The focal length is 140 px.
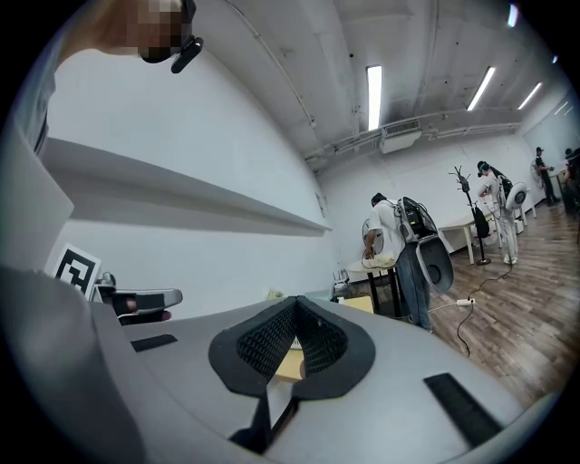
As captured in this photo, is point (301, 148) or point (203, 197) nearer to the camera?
point (203, 197)

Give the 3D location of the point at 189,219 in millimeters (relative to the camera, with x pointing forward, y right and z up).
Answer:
(522, -465, 50)

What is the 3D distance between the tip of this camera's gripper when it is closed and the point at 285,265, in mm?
1073

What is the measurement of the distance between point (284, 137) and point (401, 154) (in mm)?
2851

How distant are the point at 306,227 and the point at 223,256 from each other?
1458mm

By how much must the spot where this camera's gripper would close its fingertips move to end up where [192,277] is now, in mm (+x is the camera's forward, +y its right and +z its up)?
(361, -408, -138)

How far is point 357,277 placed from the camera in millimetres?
2951

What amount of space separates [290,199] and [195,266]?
3.174 ft

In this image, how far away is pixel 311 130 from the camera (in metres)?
2.06

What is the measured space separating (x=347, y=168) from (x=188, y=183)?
3482 millimetres

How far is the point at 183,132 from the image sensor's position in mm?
403

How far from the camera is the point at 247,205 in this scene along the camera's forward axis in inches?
31.76

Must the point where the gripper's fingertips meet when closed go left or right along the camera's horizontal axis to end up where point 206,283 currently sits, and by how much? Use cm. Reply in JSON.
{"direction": "left", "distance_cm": 37.6}

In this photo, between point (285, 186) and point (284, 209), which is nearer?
point (284, 209)

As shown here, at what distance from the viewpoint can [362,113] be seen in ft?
6.29

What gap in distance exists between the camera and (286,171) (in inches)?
56.99

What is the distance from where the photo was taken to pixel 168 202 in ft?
1.45

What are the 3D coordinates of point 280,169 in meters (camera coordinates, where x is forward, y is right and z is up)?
(1.292, -0.140, 0.618)

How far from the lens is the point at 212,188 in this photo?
21.05 inches

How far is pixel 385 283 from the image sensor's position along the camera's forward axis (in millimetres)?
2377

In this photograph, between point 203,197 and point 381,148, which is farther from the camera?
point 381,148

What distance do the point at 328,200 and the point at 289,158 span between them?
1.86m

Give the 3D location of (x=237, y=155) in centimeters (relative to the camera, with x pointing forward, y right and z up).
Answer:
(72.0, -33.6, 44.9)

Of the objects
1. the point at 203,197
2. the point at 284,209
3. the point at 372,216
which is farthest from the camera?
the point at 372,216

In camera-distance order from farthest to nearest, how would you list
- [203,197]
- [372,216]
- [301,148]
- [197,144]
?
1. [301,148]
2. [372,216]
3. [203,197]
4. [197,144]

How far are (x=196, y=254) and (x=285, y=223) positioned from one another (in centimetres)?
94.2

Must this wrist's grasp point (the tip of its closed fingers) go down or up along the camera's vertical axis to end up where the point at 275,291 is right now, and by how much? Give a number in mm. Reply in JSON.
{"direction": "down", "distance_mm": 330}
